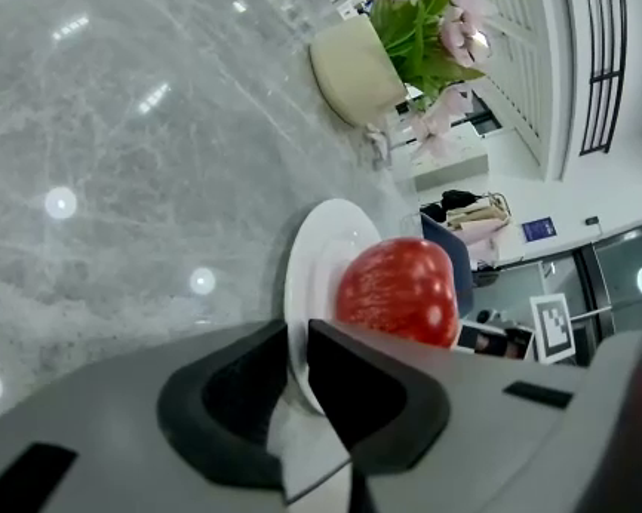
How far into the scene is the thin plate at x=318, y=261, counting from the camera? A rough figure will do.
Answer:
Roughly 0.14 meters from the viewpoint.
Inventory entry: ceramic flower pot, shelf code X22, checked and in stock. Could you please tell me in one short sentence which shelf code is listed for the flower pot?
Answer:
The listed shelf code is X22.
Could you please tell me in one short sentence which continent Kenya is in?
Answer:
Kenya is in Africa.
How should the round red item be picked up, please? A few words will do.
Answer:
Gently, without squeezing hard
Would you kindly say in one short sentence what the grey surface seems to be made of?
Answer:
It seems to be made of polished stone, such as marble.
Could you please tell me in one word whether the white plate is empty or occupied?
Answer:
Occupied
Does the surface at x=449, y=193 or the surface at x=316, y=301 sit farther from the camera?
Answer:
The surface at x=449, y=193 is deeper.
